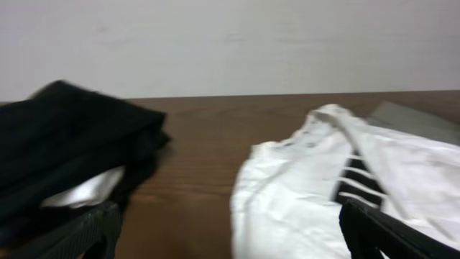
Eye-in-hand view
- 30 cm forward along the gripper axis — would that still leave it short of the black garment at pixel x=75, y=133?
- no
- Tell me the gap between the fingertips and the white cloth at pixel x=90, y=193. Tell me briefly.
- I'd put it at 20 cm.
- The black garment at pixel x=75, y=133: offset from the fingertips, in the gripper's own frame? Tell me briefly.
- Go 19 cm left, 5 cm down and 18 cm forward.
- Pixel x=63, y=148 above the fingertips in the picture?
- Yes.
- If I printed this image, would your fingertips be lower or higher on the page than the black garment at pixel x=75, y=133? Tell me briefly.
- The fingertips are lower in the image.
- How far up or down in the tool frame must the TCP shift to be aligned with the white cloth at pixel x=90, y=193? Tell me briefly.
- Move 9 cm down.
